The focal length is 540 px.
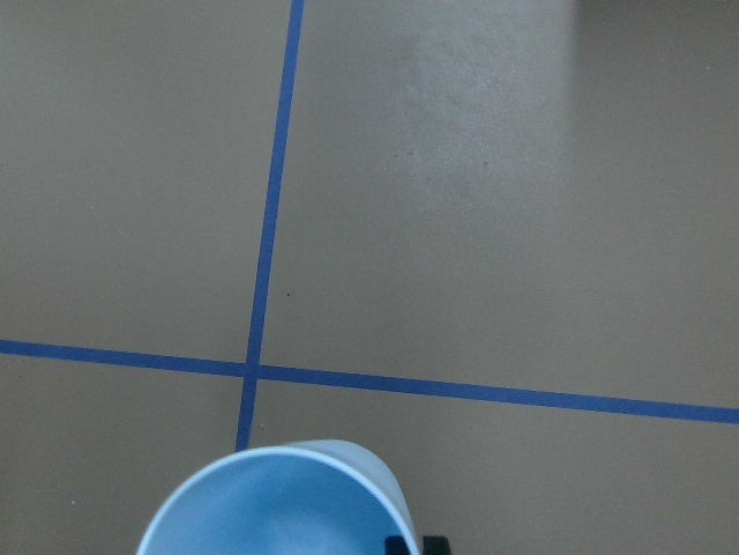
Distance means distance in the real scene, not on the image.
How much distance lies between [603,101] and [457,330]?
0.202 meters

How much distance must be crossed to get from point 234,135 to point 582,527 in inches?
14.89

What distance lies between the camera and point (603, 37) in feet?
1.321

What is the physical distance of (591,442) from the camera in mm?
368

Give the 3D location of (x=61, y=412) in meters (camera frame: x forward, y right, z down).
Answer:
(0.399, -0.229, 0.101)

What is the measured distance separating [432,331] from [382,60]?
211 millimetres

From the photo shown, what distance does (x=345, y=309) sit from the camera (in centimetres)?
39.2

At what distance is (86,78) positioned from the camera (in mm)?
432

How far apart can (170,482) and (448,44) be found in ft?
1.269

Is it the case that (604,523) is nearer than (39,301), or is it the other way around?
(604,523)

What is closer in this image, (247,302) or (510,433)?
(510,433)

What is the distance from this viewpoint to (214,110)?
420mm

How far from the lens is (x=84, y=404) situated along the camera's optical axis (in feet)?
1.306

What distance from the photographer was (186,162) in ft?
1.364

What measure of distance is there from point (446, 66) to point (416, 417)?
264mm

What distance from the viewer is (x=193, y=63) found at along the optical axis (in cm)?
42.6

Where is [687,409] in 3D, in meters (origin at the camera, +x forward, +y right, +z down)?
(0.365, 0.219, 0.091)

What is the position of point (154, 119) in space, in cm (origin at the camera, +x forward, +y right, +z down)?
(42.2, -16.9, -12.4)

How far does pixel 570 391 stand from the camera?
1.225ft

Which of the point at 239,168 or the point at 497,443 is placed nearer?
the point at 497,443

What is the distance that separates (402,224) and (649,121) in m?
0.196
